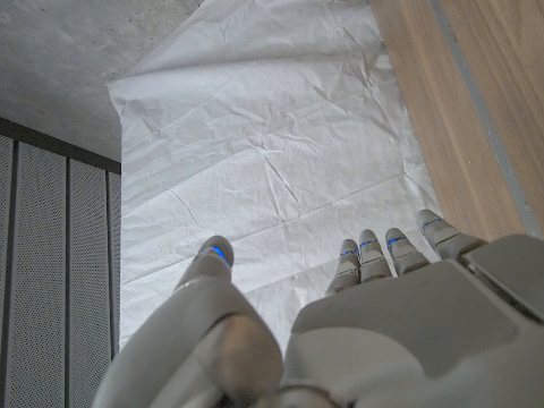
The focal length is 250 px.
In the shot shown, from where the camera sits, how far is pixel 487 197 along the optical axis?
26.7cm

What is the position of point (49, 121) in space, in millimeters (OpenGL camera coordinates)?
(-1024, 348, -1368)

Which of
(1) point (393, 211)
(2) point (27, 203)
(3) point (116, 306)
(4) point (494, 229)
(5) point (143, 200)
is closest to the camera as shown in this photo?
(4) point (494, 229)

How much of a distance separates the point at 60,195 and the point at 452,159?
1681 millimetres

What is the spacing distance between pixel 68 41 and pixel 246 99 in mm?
755

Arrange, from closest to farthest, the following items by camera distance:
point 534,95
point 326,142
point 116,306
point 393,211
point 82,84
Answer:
1. point 534,95
2. point 393,211
3. point 326,142
4. point 82,84
5. point 116,306

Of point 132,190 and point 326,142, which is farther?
point 132,190

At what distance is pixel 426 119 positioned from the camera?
41.5cm

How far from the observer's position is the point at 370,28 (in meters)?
0.613

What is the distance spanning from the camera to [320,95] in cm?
59.9

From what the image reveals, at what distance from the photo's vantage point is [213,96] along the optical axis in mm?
762

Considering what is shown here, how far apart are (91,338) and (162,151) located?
1.051 m

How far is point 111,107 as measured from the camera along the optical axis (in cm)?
131.9

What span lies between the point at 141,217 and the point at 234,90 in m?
0.418

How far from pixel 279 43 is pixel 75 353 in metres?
1.474

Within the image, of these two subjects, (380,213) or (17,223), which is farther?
(17,223)

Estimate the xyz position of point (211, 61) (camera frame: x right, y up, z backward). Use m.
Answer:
(-0.169, 0.381, -0.790)

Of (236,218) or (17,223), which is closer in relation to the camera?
(236,218)

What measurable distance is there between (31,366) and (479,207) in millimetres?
1583

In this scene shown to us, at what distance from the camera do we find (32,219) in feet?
4.204

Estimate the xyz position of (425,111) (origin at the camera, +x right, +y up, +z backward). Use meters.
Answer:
(0.269, 0.148, -0.410)

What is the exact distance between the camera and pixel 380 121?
53.9 centimetres

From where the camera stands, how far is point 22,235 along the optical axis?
1236 mm
